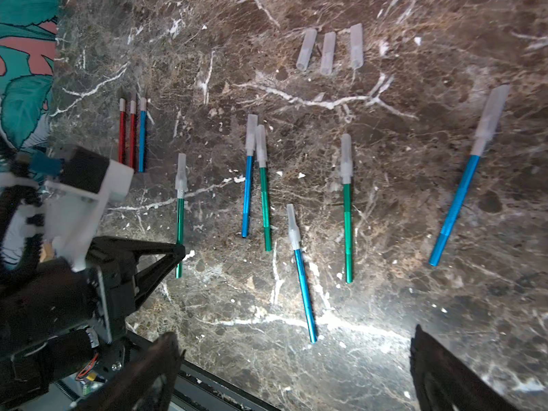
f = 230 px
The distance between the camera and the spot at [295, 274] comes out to 26 cm.
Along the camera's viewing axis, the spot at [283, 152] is 28 cm out.
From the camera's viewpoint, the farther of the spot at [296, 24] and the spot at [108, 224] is the spot at [108, 224].
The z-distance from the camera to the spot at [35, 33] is 59 cm.
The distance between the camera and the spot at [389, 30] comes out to 23 cm.
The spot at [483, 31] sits 19 cm from the camera.
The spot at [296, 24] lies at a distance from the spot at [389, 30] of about 11 cm.
